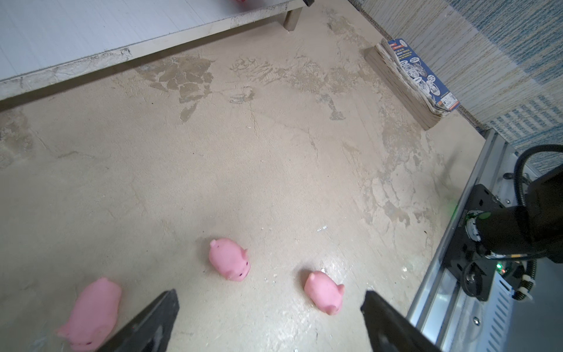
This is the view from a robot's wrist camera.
1. Length of the pink pig at (227, 254) (longest side)?
45 mm
2. Please tell me the depth of the pink pig at (227, 254) as seen from the camera.
197 mm
